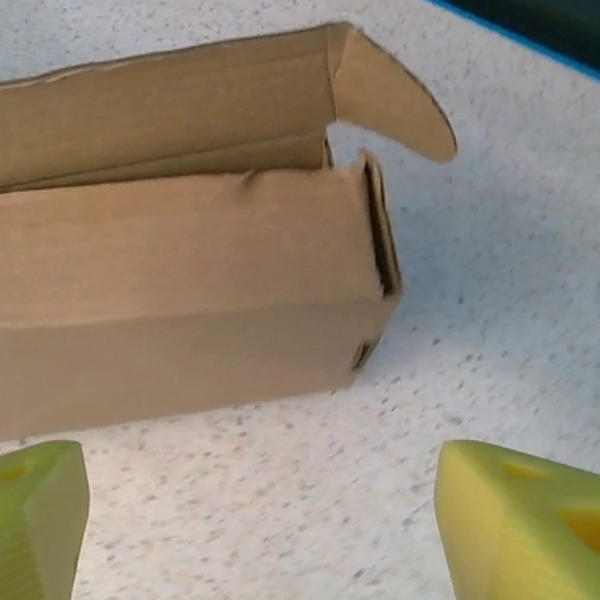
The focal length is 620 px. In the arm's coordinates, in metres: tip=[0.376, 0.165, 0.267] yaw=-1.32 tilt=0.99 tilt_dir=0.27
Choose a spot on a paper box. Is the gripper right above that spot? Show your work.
Paper box: pixel (92, 300)
Where the gripper would land: (271, 566)
Gap right in the picture ≈ -0.053 m
Gap up in the picture ≈ 0.066 m
Picture right, in the arm's axes = (cos(yaw), sin(yaw)) = (cos(-1.32), sin(-1.32)) = (0.248, -0.969)
Picture up, in the arm's axes = (-sin(yaw), cos(yaw)) = (0.969, 0.248)
Move = gap right × picture right + gap up × picture up = -0.053 × (0.248, -0.969) + 0.066 × (0.969, 0.248) = (0.051, 0.068) m
Target = tip + move = (0.376, 0.165) + (0.051, 0.068) = (0.427, 0.233) m
Length of the move = √(0.051² + 0.068²) = 0.085 m
Lined up (within 0.02 m)? 0.085 ≥ 0.02, so no
